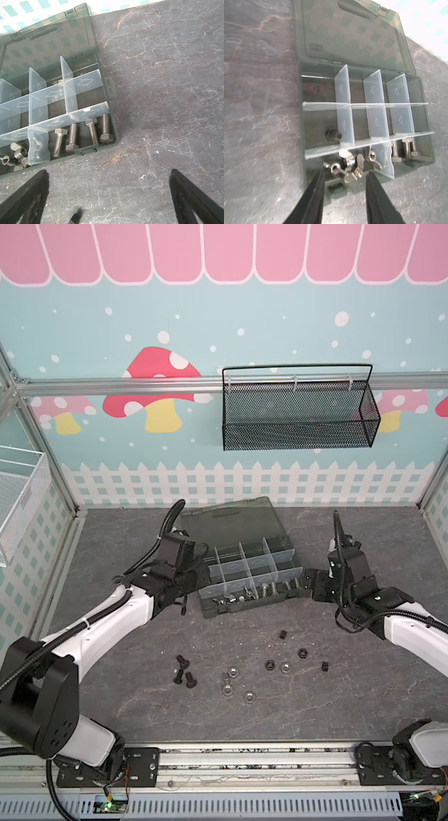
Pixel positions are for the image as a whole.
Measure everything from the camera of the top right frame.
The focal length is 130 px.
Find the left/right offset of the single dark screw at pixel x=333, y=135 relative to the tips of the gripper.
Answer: left 17 mm
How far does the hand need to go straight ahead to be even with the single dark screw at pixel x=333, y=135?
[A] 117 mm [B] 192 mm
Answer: A
